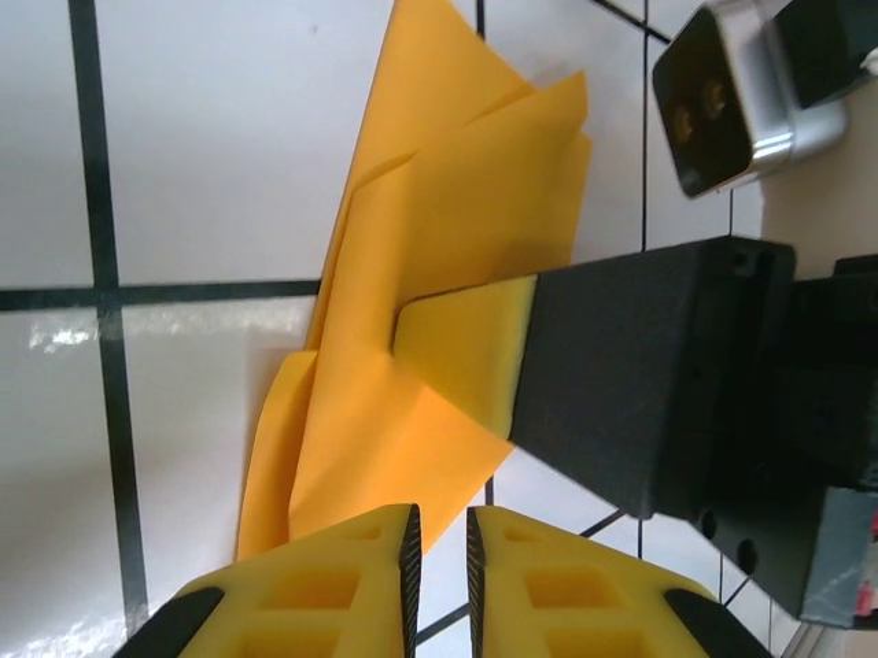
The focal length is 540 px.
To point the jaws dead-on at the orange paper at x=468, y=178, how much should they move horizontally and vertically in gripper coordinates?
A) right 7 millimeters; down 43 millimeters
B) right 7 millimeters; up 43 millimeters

B) right 7 millimeters; up 43 millimeters

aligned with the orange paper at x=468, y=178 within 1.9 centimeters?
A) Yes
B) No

B) No

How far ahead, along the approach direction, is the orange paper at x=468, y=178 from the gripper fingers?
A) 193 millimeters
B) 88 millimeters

B) 88 millimeters

